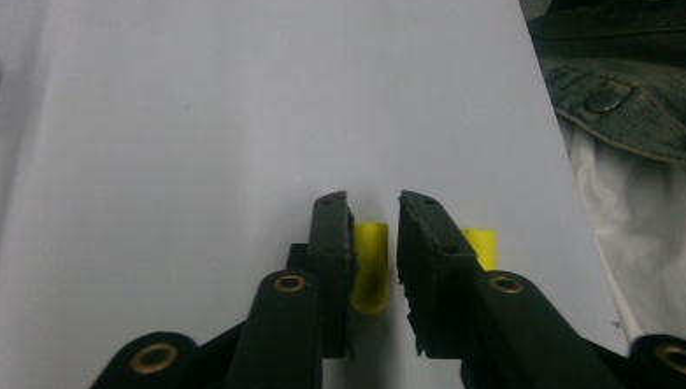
lens-to-point at x=193, y=70 distance: 13.2 cm
lens-to-point at x=330, y=384 distance: 10.6 cm
lens-to-point at x=511, y=209 distance: 12.8 cm
